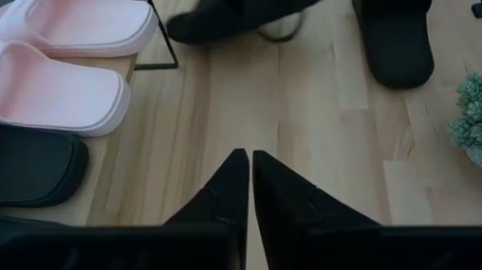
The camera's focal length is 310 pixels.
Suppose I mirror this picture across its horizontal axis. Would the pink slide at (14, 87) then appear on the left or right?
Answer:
left
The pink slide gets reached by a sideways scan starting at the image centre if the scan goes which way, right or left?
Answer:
left
